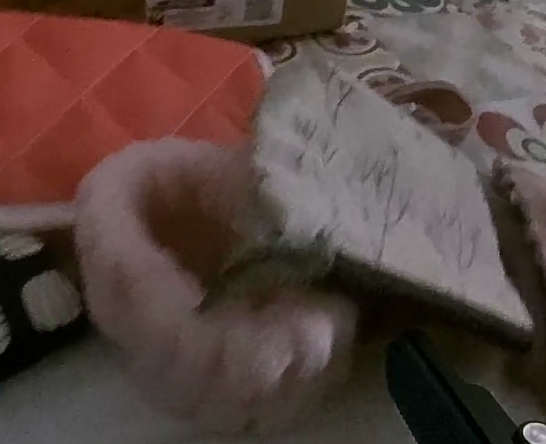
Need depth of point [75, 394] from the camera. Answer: 5.3 inches
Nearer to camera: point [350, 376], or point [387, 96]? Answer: Point [350, 376]
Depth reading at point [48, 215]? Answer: 5.6 inches
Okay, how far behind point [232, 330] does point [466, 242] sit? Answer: 1.5 inches
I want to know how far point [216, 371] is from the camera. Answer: 4.1 inches
